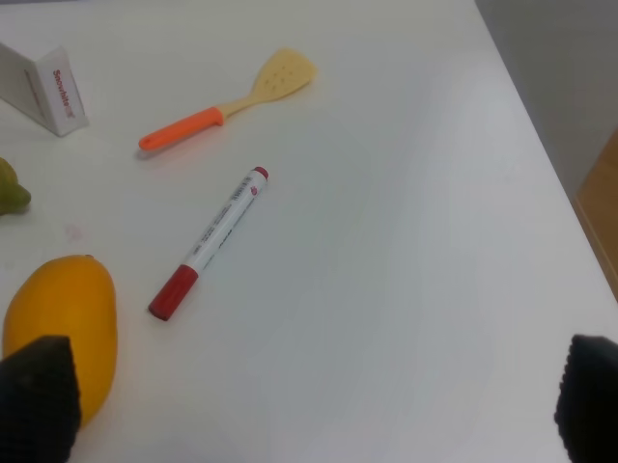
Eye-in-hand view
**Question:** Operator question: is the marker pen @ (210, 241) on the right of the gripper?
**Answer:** no

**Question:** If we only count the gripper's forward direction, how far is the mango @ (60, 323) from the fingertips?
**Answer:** About 19.2 centimeters.

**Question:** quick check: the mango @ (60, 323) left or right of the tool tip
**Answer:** Easy: left.

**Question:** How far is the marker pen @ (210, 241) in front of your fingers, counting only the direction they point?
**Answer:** It's 28.6 centimeters.

